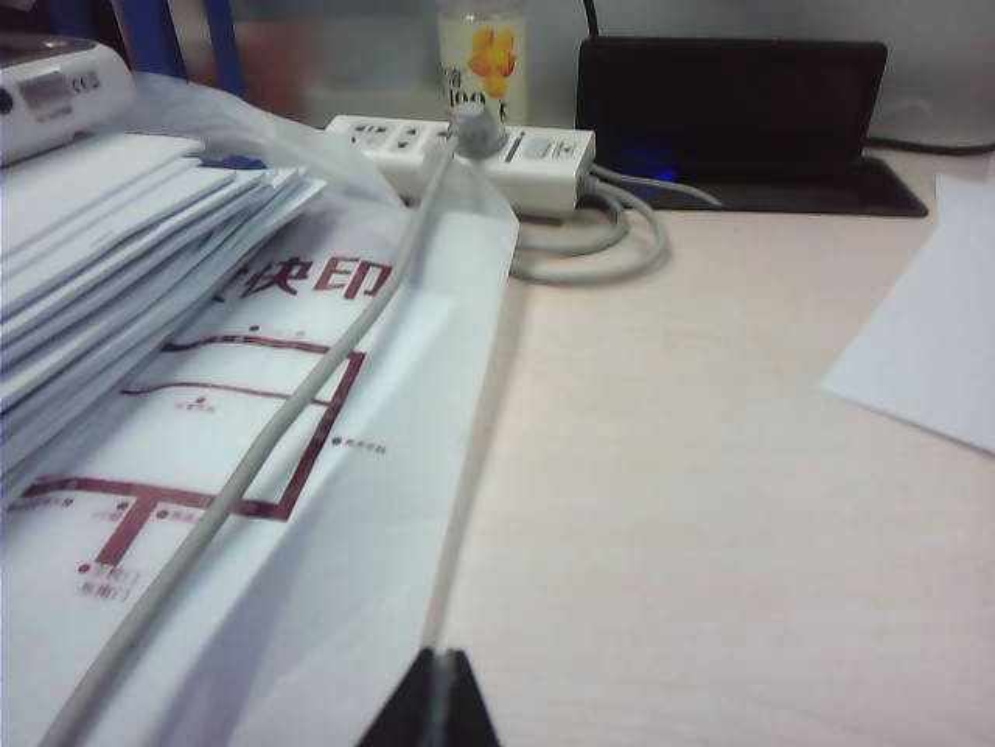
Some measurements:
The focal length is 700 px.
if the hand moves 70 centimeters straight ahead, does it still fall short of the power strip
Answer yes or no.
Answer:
No.
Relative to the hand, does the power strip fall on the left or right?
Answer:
From what I can see, right.
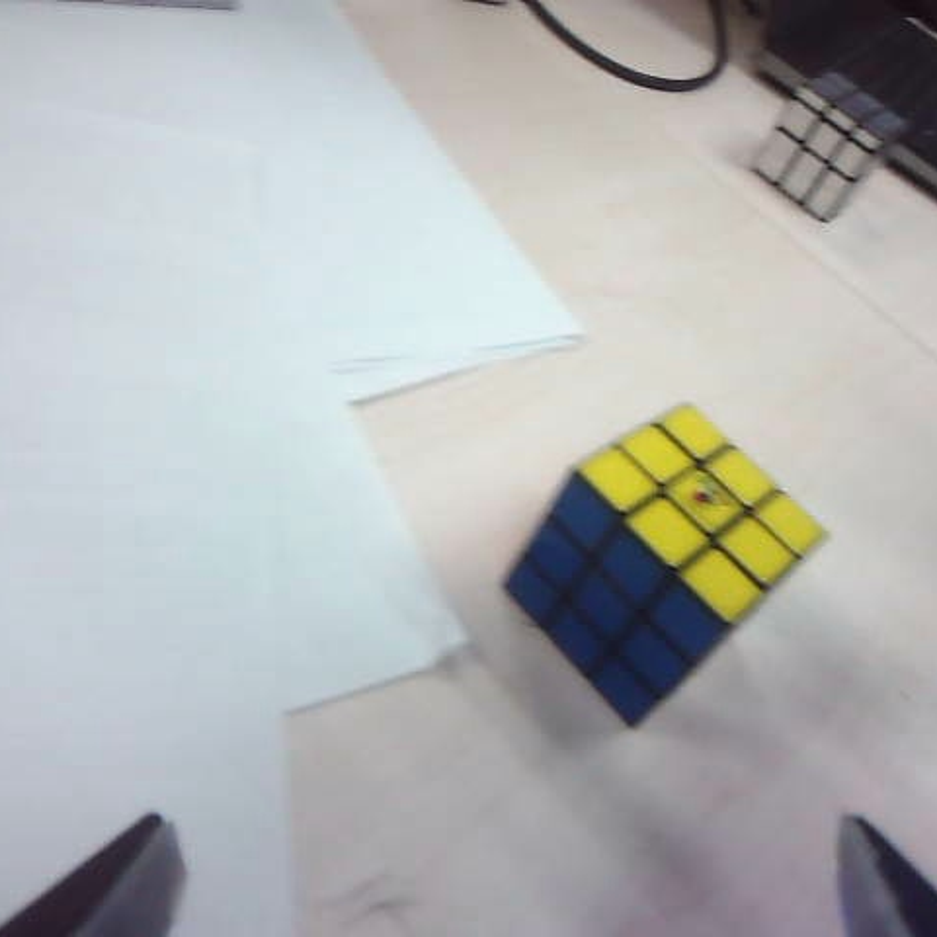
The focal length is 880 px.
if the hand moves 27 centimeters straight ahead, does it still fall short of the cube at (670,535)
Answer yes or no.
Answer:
No.
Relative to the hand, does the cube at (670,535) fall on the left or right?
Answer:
From what I can see, right.
